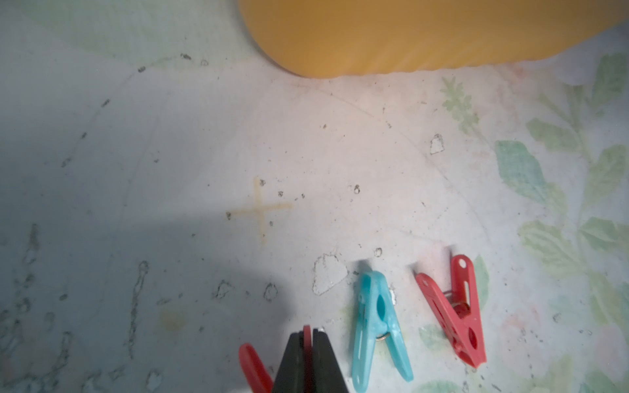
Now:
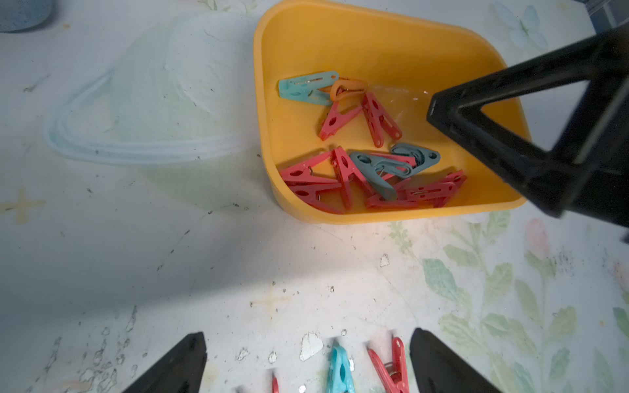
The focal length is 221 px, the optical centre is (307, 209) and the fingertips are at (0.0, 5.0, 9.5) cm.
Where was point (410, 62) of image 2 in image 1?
out of view
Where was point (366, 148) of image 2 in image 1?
out of view
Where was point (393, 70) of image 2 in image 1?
out of view
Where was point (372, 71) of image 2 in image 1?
out of view
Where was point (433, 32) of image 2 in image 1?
out of view
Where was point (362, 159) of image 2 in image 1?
out of view
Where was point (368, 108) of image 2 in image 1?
out of view
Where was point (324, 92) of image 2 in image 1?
out of view
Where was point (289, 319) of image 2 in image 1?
[291, 236]
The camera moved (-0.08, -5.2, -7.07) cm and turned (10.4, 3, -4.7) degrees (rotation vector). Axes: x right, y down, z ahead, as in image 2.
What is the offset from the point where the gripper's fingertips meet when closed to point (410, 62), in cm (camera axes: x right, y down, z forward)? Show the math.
Same point in image 1: out of view, so can't triangulate
Depth ~ 23.0 cm
Right of the camera ~ 10.8 cm
Down from the camera ~ -14.4 cm
From the fingertips = (right, down, depth) - fingertips = (10.8, -14.4, 23.0) - (0.0, 5.0, 9.5) = (10.8, -19.4, 13.5) cm
Would closing now pinch that exact spot? no
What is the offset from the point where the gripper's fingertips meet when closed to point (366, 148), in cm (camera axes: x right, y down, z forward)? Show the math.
Same point in image 1: out of view, so can't triangulate
Depth ~ 23.2 cm
Right of the camera ~ 6.2 cm
Down from the camera ~ -6.0 cm
From the fingertips = (right, down, depth) - fingertips = (6.2, -6.0, 23.2) - (0.0, 5.0, 9.5) = (6.2, -11.0, 13.7) cm
Would closing now pinch that exact spot? no
